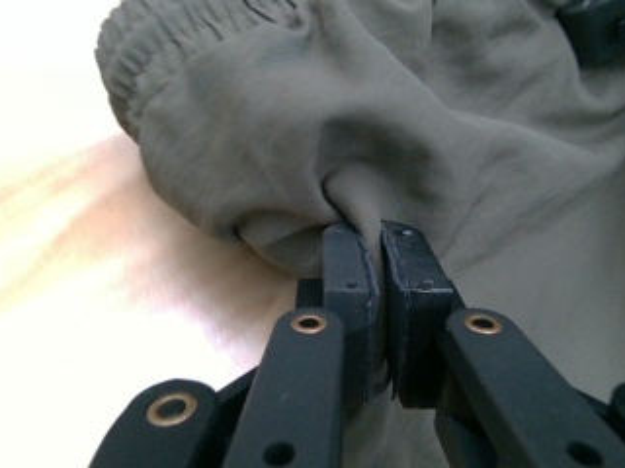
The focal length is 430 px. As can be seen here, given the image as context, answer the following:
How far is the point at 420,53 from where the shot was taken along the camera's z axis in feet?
0.472

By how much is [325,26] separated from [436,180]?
2.08 inches

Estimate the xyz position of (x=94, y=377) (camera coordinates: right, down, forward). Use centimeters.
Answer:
(-6.6, 4.3, 13.1)

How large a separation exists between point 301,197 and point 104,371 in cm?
8.4

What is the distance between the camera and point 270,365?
2.54 inches

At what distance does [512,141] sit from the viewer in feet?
0.508

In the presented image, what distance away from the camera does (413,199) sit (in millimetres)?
125

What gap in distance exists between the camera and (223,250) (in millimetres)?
155

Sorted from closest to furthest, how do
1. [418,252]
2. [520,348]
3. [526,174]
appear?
1. [520,348]
2. [418,252]
3. [526,174]

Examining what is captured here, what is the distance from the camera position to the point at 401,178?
0.122m

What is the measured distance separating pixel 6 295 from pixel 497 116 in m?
0.185

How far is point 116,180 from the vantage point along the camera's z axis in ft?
0.524

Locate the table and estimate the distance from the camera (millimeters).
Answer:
[26, 254], 143 millimeters

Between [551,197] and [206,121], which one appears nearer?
[206,121]

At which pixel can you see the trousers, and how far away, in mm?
(504, 155), 152 mm

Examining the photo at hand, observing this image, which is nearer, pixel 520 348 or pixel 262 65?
pixel 520 348

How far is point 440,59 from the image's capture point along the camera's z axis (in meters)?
0.159

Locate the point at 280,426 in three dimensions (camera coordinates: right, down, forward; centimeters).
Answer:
(-0.4, 2.4, 5.4)
